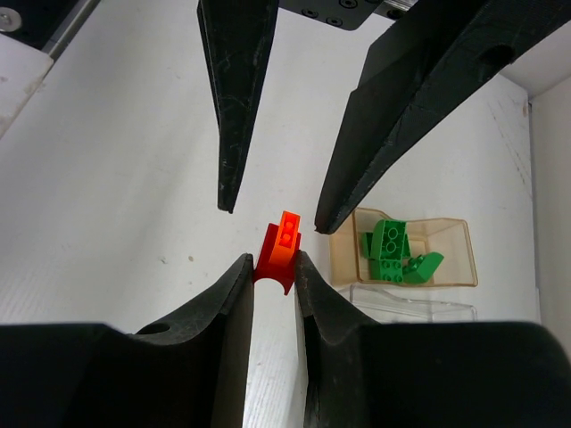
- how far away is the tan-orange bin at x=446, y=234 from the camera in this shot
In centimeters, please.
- 44.5 centimeters.
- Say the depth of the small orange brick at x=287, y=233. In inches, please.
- 5.6 inches.
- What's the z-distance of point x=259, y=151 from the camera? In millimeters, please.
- 426 millimeters.
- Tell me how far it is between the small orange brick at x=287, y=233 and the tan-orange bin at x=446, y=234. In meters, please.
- 0.363 meters.
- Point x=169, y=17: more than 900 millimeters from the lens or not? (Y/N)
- N.
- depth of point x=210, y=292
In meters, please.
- 0.101 meters.
